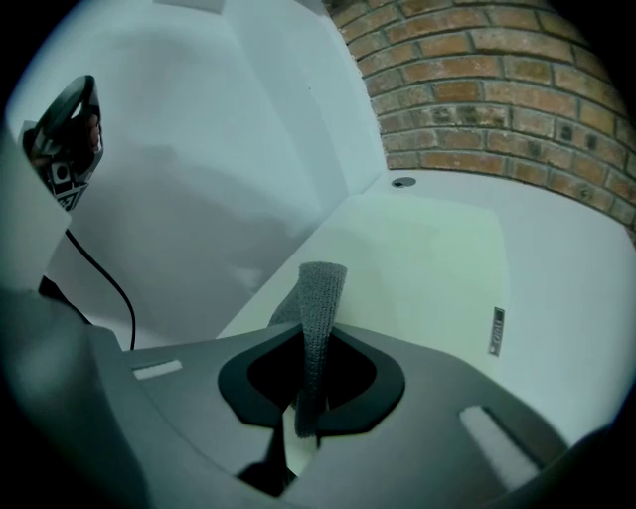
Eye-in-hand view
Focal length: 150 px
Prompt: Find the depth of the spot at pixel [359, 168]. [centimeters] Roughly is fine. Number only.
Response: 38

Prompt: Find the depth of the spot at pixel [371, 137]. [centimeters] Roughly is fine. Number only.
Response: 37

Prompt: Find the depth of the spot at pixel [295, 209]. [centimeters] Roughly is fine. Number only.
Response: 47

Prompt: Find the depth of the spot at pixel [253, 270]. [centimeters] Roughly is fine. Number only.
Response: 45

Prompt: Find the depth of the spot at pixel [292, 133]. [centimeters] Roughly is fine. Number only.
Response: 36

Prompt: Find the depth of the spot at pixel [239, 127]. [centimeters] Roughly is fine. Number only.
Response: 29

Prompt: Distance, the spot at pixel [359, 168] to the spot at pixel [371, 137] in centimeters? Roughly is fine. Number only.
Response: 11

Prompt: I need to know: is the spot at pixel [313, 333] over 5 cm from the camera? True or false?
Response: True

